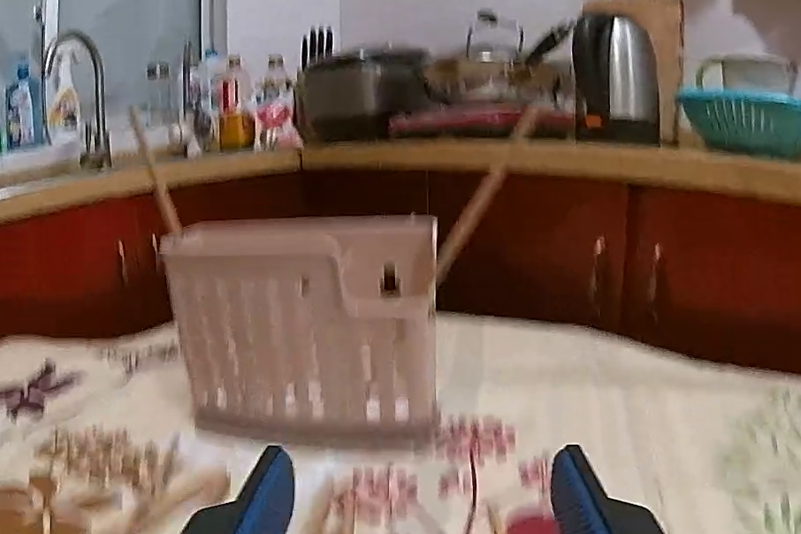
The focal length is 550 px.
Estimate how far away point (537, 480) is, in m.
0.327
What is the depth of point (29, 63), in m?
1.091
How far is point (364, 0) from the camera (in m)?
1.602
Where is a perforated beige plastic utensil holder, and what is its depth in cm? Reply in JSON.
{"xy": [303, 340], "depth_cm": 33.9}
